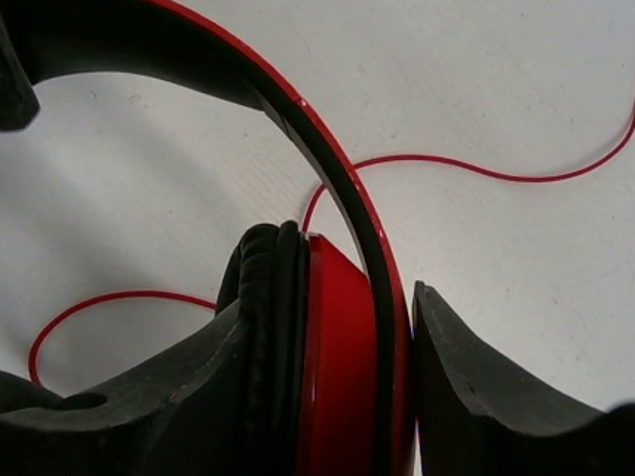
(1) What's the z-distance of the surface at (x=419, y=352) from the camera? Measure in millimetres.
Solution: 96 millimetres
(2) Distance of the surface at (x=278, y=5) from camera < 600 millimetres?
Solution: yes
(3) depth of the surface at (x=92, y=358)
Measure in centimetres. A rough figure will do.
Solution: 30 centimetres
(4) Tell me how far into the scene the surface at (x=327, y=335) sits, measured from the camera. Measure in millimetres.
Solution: 118 millimetres
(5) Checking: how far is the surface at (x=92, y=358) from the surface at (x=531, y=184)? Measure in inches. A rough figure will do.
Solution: 10 inches
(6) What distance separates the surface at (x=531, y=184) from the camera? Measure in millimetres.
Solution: 346 millimetres
